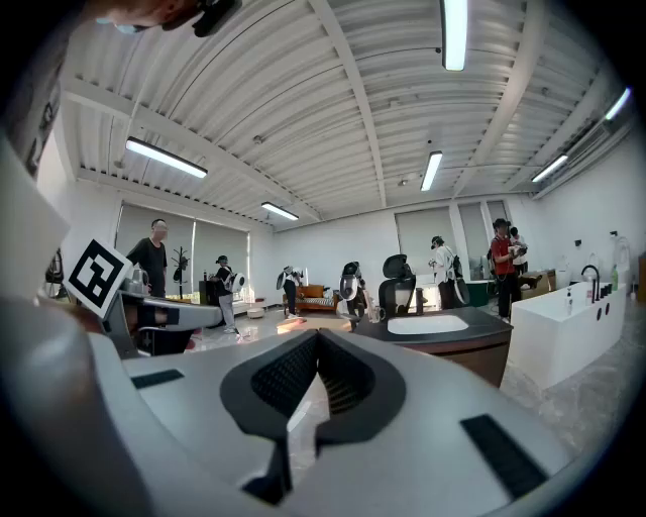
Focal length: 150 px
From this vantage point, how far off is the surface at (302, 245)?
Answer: Around 4.96 meters.
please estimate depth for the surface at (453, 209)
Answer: Around 3.23 meters.
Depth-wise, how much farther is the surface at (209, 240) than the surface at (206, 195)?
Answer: Around 0.67 meters.
